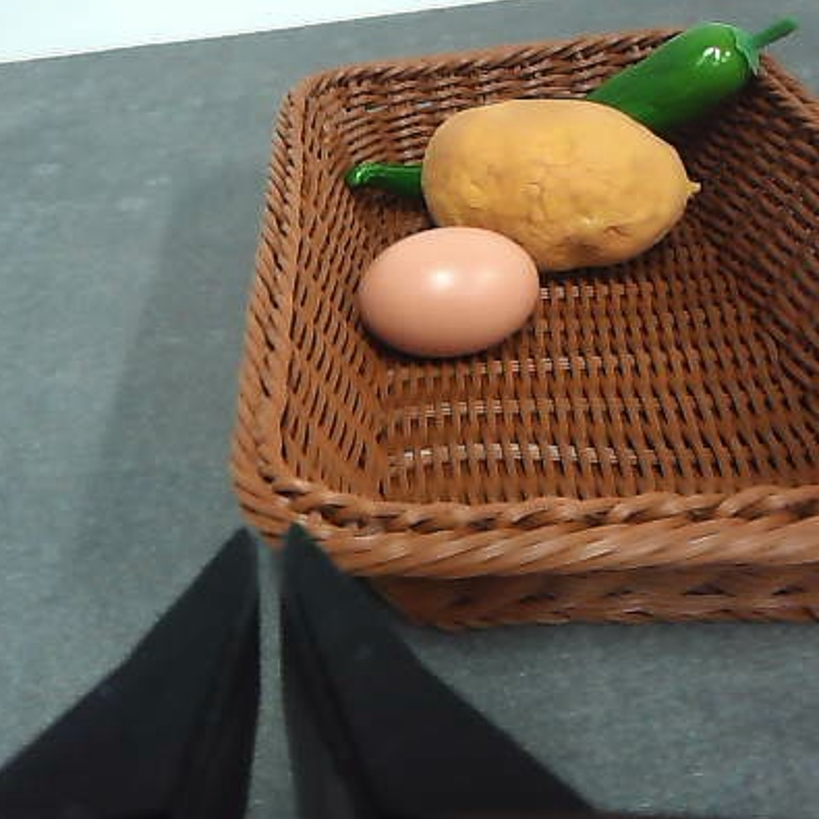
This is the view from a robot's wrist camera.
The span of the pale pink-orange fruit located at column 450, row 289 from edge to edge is 2.4 inches.
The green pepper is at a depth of 14.3 inches.
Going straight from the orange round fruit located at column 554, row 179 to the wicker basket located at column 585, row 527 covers 6.4 inches.
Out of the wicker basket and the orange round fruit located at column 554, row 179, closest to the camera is the wicker basket.
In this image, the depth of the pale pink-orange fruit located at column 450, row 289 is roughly 11.8 inches.
